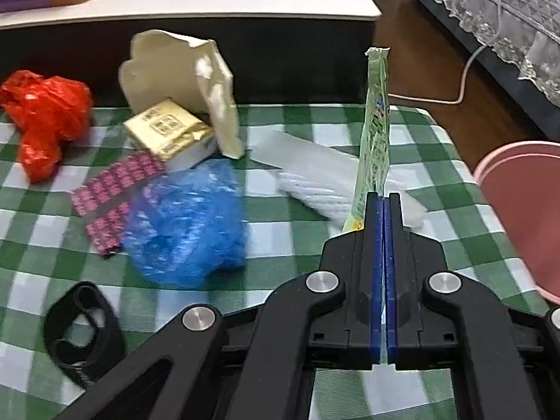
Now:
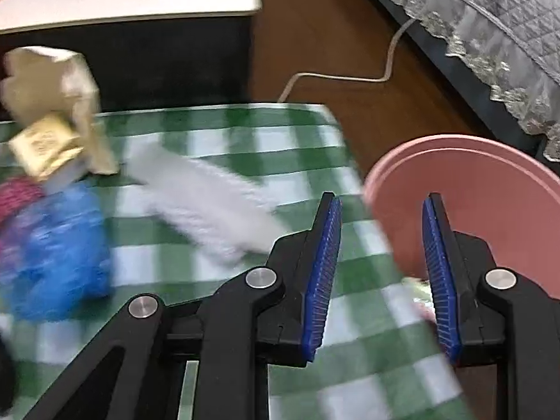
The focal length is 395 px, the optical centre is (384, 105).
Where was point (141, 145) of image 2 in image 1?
[268, 133]
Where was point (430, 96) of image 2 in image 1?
[500, 120]
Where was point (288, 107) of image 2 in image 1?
[399, 109]
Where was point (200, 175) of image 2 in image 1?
[335, 158]
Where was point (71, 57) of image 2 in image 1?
[204, 43]
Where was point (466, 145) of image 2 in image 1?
[553, 152]
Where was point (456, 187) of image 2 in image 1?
[542, 192]
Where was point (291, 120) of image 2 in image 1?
[404, 120]
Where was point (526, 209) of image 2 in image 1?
out of view
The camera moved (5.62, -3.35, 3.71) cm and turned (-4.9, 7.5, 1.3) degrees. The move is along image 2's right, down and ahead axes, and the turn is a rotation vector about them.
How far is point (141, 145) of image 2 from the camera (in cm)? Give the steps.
Same point in image 1: (268, 133)
Lens distortion: too large to triangulate
Depth by eye ≈ 29.2 cm
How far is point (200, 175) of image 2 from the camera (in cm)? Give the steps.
Same point in image 1: (335, 158)
Lens distortion: too large to triangulate
Depth by eye ≈ 26.3 cm
